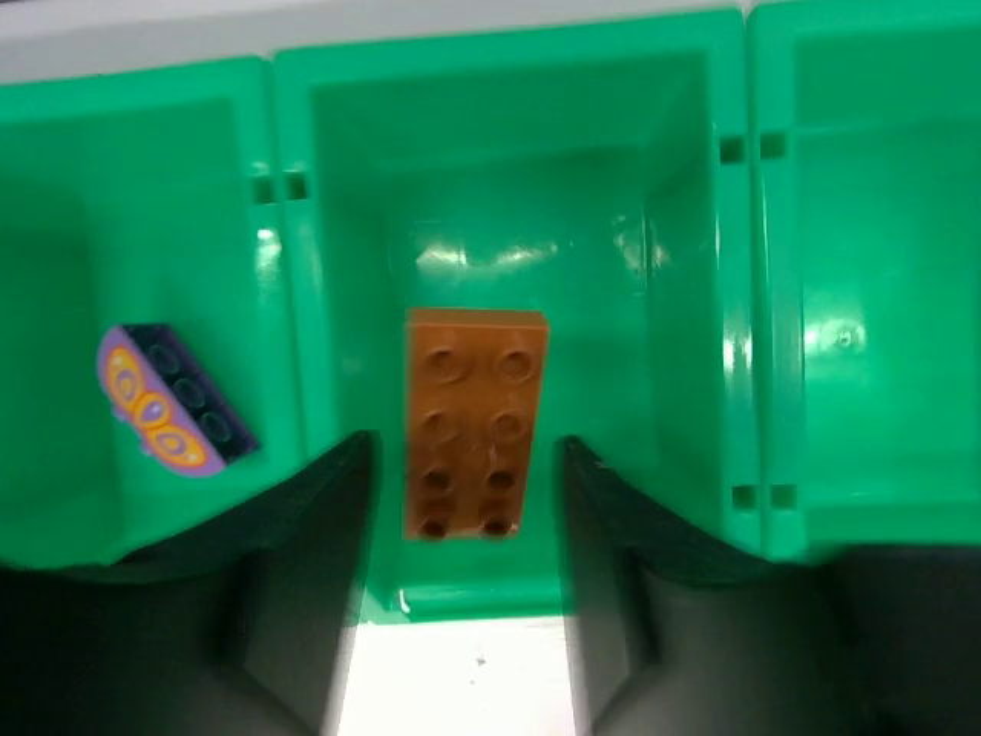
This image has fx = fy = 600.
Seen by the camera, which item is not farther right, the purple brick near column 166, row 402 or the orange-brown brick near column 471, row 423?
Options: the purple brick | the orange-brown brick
the purple brick

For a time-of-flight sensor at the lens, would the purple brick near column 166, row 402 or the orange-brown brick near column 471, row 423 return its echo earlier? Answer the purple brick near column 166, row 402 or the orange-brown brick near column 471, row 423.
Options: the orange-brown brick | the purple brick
the orange-brown brick

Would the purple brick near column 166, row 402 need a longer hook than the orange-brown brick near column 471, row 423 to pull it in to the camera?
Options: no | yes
yes

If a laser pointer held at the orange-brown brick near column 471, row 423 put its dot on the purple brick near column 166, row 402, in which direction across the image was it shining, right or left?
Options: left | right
left

